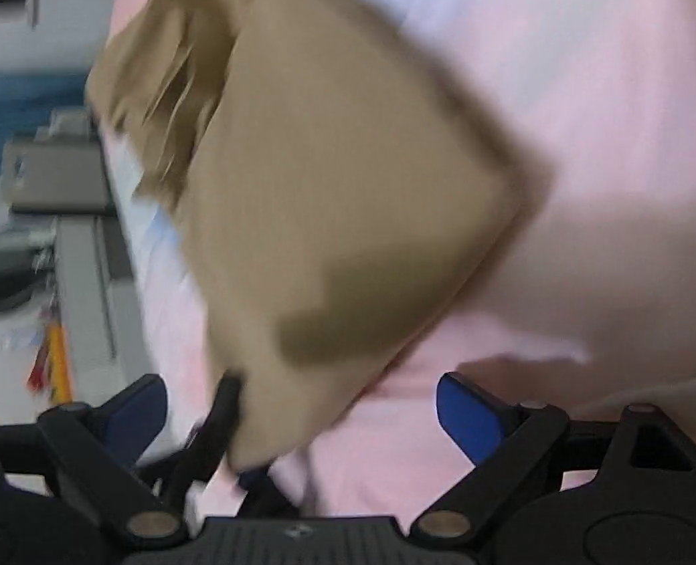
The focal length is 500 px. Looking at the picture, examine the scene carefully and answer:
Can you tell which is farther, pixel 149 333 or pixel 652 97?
pixel 149 333

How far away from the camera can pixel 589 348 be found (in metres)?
0.114

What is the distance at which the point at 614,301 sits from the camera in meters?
0.106

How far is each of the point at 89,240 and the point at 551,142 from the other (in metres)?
1.470

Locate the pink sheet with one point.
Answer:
(628, 50)

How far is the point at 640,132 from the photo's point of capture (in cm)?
9.2

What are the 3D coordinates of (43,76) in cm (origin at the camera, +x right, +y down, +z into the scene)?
(-112.7, -77.2, 148.8)

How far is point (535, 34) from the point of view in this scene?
0.358 ft

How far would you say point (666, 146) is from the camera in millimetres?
87

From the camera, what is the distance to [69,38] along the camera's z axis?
1460 millimetres

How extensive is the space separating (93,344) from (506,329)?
127.2 cm

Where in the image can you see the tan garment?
(346, 197)

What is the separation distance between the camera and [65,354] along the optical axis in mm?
1159

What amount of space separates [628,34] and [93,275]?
1429 mm

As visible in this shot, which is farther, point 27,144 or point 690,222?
point 27,144

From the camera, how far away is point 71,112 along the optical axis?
1.564 metres

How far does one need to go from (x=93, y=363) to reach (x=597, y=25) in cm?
130.8

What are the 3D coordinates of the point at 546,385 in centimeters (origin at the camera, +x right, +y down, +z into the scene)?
(5.5, 2.8, 12.7)

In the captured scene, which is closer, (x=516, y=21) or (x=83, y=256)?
(x=516, y=21)
